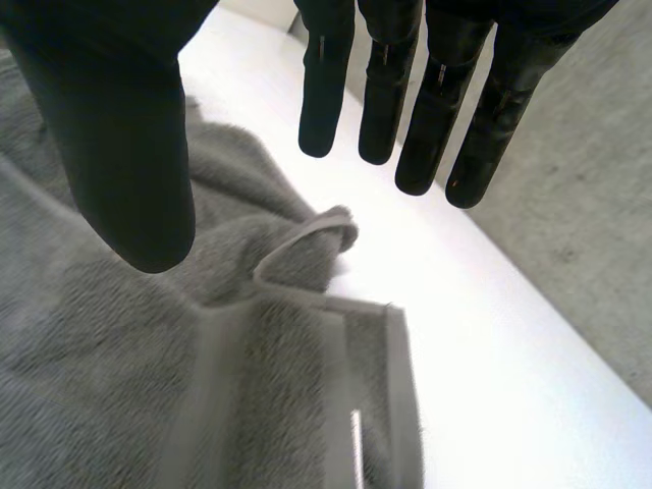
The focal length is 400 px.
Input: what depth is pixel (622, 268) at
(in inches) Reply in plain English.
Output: I'd say 23.1 inches.
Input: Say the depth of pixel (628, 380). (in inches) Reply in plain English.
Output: Depth: 23.3 inches.
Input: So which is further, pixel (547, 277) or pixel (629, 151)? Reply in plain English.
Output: That's pixel (547, 277).
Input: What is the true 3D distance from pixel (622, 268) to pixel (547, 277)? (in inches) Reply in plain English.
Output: Around 4.0 inches, point to point.
